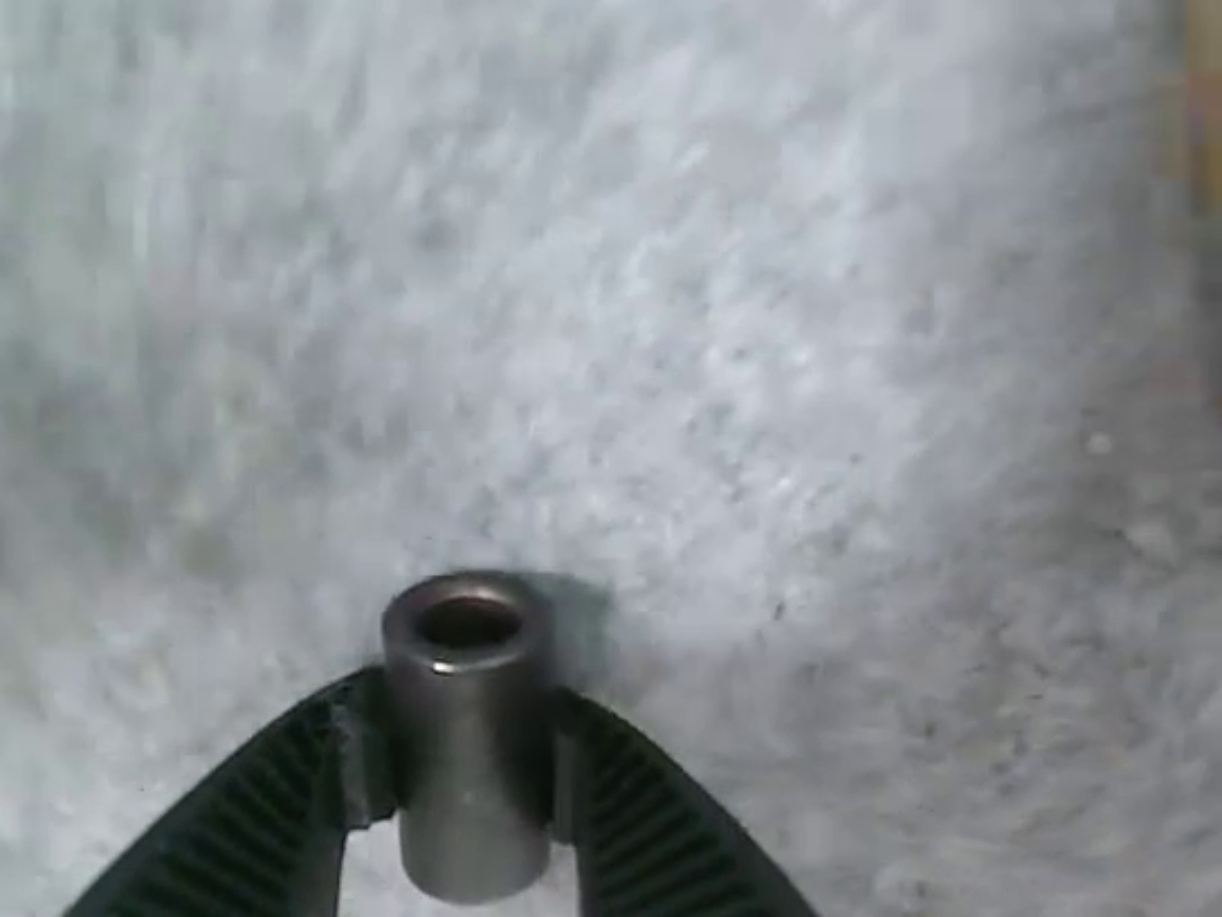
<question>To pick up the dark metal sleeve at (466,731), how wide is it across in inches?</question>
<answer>0.7 inches.</answer>
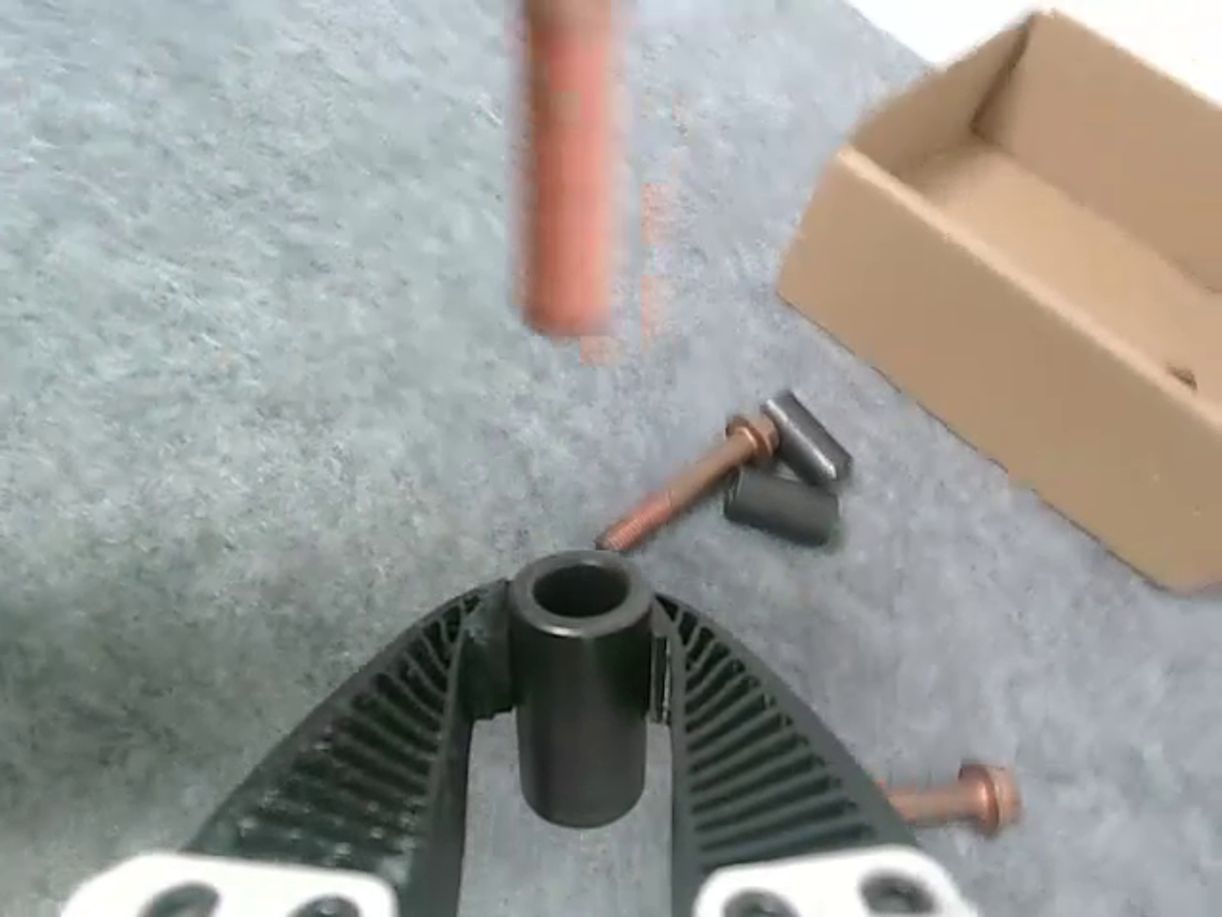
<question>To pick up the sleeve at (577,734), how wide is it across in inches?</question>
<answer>0.8 inches.</answer>
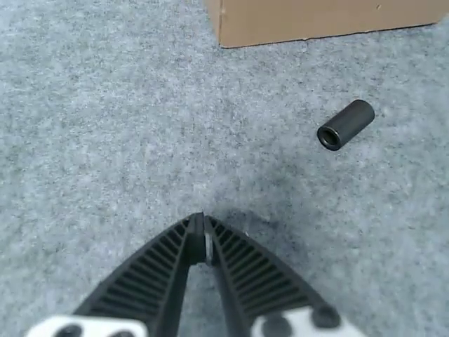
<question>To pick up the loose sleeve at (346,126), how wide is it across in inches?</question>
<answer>0.7 inches.</answer>
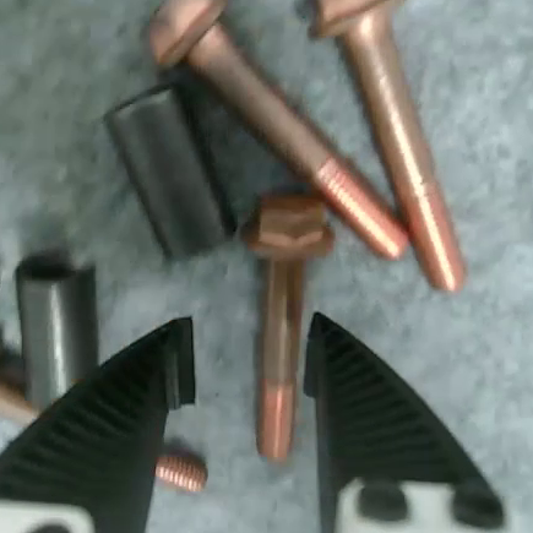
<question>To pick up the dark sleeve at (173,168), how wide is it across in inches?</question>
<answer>0.7 inches.</answer>
